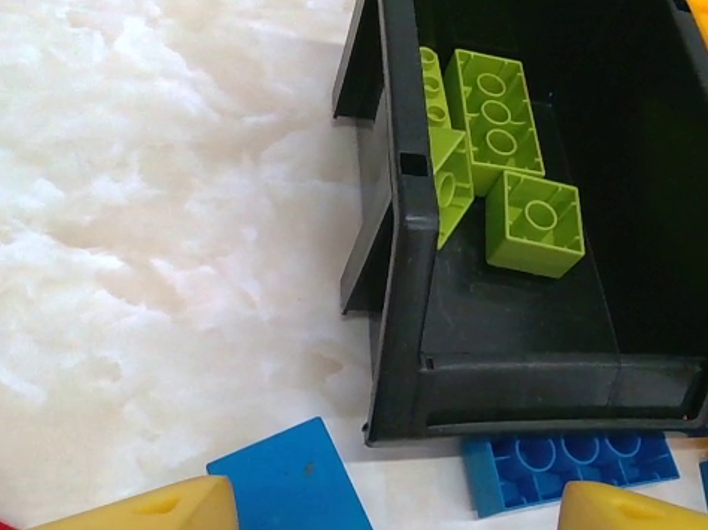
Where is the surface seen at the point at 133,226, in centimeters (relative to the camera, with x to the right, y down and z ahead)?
(-7.6, -1.3, 21.0)

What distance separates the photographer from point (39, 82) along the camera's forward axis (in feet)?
0.76

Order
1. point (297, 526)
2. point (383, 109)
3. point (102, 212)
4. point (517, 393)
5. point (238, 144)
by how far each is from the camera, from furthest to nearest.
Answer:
point (238, 144)
point (102, 212)
point (383, 109)
point (517, 393)
point (297, 526)

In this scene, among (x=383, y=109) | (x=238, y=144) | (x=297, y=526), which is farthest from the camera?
(x=238, y=144)

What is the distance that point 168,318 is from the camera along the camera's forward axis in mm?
195

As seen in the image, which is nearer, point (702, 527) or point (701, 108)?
point (702, 527)

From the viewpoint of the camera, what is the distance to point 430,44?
0.25 m

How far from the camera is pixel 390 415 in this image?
0.15m

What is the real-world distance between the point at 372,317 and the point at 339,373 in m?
0.02

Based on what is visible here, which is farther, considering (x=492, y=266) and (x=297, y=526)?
(x=492, y=266)

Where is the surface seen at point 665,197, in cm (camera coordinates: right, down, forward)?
(11.1, -2.4, 20.4)

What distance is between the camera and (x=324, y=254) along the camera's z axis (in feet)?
0.72

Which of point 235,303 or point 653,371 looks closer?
point 653,371

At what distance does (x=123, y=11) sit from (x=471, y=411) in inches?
8.65

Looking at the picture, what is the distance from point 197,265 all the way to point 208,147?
5.3cm

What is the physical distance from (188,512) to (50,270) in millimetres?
144

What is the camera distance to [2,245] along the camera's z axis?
0.645ft

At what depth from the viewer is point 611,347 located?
22.2 cm

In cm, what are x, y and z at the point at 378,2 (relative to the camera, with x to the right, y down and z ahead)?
(0.8, -7.8, 17.8)

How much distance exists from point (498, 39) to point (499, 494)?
0.19m

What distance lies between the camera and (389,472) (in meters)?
0.18

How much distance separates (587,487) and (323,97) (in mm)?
212

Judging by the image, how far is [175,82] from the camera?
246 mm
